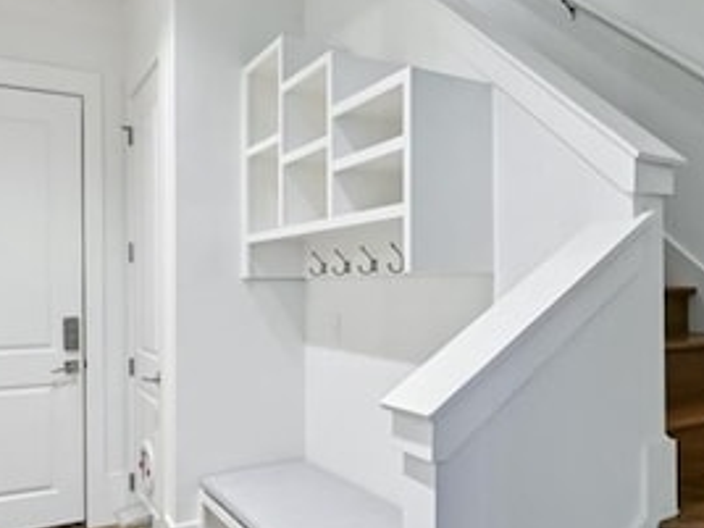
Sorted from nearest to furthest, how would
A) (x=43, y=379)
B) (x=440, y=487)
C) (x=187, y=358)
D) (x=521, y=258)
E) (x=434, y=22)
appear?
(x=440, y=487), (x=521, y=258), (x=434, y=22), (x=187, y=358), (x=43, y=379)

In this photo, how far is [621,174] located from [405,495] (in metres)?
0.84

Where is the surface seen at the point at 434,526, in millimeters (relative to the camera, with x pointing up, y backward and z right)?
(-464, -1266, 152)

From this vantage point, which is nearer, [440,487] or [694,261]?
[440,487]

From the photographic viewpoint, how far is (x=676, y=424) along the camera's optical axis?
180 centimetres

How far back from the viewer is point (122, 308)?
3.84 m

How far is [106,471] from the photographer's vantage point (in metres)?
3.77

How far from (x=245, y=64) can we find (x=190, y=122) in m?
0.35

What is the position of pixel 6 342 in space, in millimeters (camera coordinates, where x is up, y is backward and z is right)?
(-373, -3649, -1581)

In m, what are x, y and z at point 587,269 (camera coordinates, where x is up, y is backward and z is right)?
(-0.01, -1.43, 0.49)

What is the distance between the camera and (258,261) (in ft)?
9.99

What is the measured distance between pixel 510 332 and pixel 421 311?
110 cm

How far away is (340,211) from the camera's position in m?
2.36

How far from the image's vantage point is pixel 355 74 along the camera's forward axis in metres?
2.30

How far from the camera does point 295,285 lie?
10.5 feet

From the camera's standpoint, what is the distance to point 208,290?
119 inches

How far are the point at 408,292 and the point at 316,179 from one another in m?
0.57

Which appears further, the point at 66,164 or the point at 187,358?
the point at 66,164

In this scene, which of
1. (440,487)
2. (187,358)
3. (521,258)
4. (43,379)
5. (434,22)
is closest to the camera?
(440,487)

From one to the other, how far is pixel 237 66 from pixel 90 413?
187 centimetres

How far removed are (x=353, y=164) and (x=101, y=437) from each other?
7.58 ft

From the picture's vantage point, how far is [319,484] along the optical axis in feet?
9.06

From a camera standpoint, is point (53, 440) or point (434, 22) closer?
point (434, 22)
